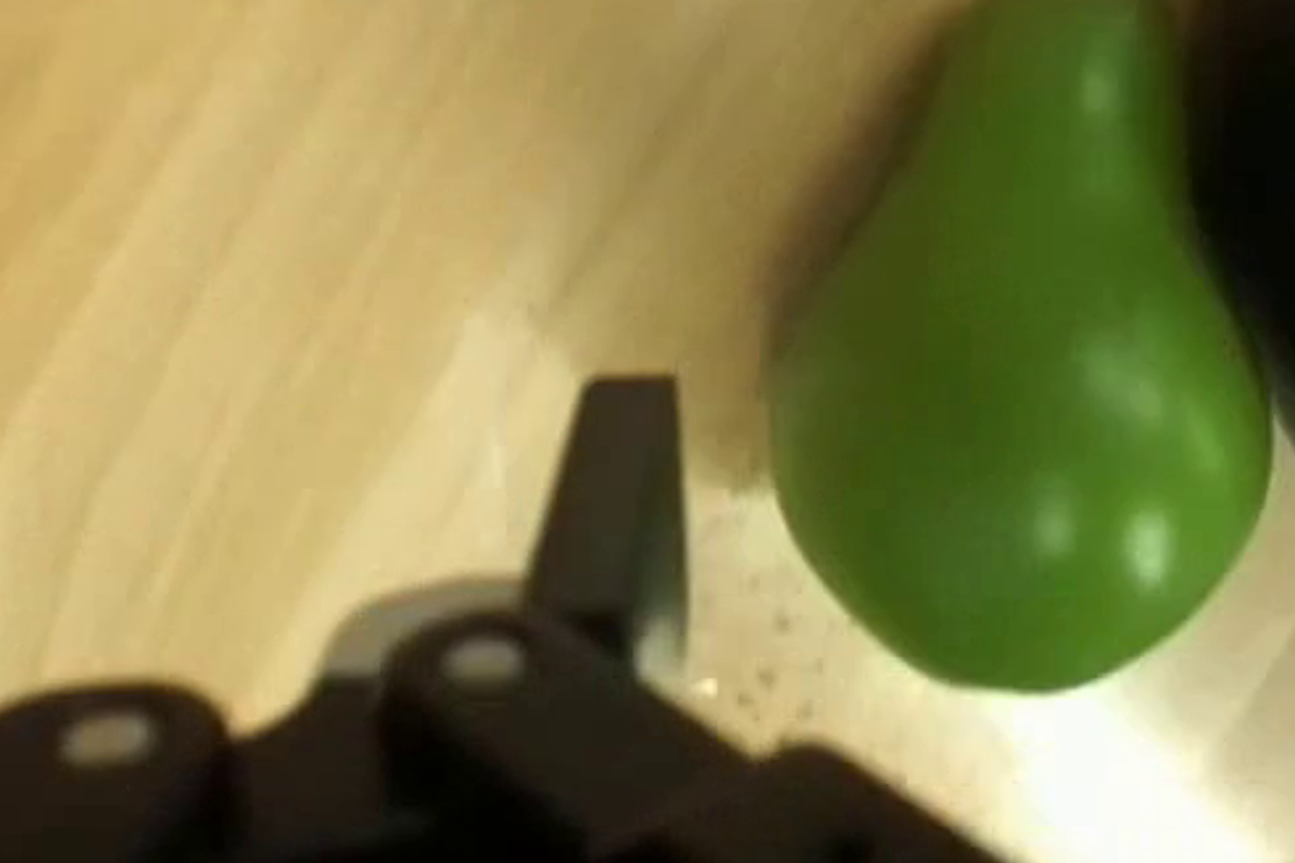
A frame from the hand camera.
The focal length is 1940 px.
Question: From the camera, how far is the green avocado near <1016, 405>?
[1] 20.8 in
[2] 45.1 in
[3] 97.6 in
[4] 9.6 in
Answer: [4] 9.6 in

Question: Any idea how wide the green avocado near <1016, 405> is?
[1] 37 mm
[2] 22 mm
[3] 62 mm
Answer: [3] 62 mm

